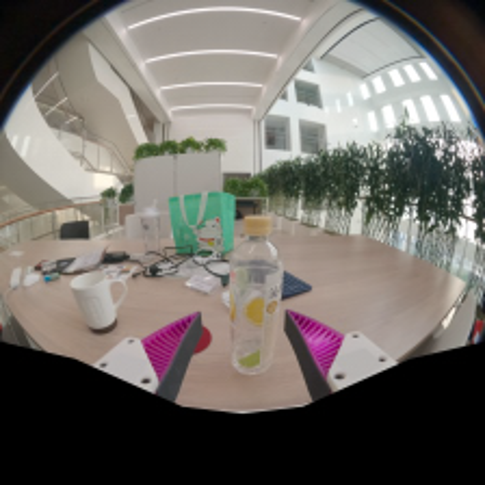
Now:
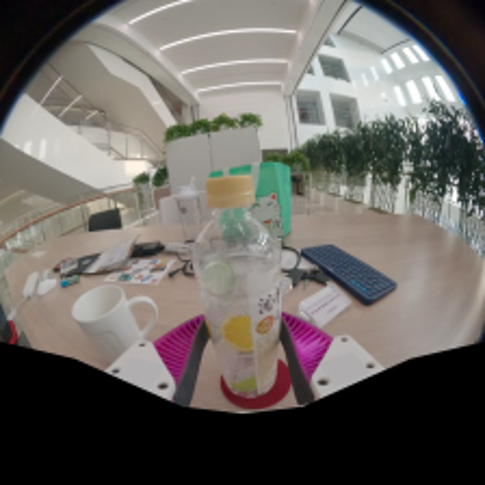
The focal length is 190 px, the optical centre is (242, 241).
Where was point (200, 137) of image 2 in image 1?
[167, 158]
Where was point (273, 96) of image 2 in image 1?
[243, 120]
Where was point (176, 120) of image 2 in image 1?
[147, 136]
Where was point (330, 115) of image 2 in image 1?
[296, 141]
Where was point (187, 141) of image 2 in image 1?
[154, 161]
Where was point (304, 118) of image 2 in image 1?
[270, 142]
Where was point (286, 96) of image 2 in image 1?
[256, 120]
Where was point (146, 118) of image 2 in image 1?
[120, 131]
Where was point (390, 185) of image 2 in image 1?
[346, 209]
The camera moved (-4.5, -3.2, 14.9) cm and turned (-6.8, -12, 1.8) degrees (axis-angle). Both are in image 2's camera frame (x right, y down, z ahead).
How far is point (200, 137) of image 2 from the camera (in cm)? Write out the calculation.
Match in image 1: (167, 158)
Lens distortion: too large to triangulate
Estimated depth ≈ 265.1 cm
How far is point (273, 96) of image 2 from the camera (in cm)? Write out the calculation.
Match in image 1: (243, 120)
Lens distortion: too large to triangulate
Estimated depth ≈ 551.1 cm
